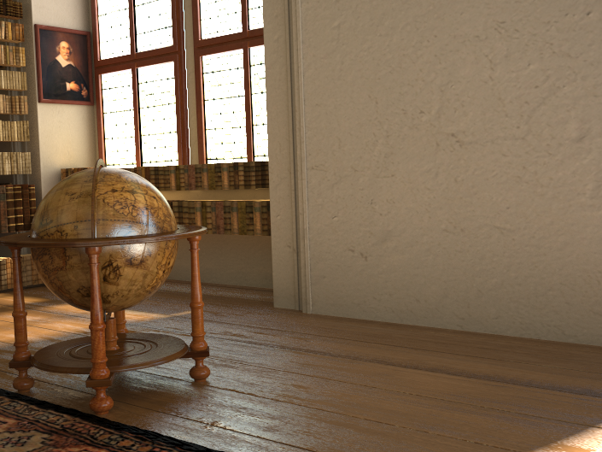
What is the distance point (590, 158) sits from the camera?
17.8 ft

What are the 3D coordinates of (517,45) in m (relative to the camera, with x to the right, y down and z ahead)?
(1.60, -1.33, 5.66)

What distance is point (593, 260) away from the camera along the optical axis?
215 inches

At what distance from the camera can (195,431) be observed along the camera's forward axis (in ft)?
12.8

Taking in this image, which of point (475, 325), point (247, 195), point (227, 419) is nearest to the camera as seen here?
point (227, 419)

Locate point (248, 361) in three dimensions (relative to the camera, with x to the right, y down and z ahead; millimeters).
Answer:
(-372, 950, 5298)

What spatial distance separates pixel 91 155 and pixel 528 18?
6545 millimetres

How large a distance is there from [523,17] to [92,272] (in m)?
3.62

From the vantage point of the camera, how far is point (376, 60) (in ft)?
21.0

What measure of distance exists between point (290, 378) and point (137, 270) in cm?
124

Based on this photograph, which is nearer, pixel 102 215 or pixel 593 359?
pixel 102 215

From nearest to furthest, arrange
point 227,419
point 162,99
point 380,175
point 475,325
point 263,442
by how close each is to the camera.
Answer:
point 263,442
point 227,419
point 475,325
point 380,175
point 162,99

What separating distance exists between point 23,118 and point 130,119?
140cm

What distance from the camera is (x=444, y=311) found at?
244 inches

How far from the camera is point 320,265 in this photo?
6.92 metres

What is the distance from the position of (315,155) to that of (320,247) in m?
0.84

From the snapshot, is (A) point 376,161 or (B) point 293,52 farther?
(B) point 293,52

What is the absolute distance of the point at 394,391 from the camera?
14.8 ft

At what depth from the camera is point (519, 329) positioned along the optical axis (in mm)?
5829

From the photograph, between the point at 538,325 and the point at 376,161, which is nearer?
the point at 538,325

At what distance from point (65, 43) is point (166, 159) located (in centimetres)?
217

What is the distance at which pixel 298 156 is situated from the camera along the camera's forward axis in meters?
6.98

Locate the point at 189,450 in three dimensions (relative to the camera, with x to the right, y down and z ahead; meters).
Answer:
(-0.53, 1.06, 3.55)
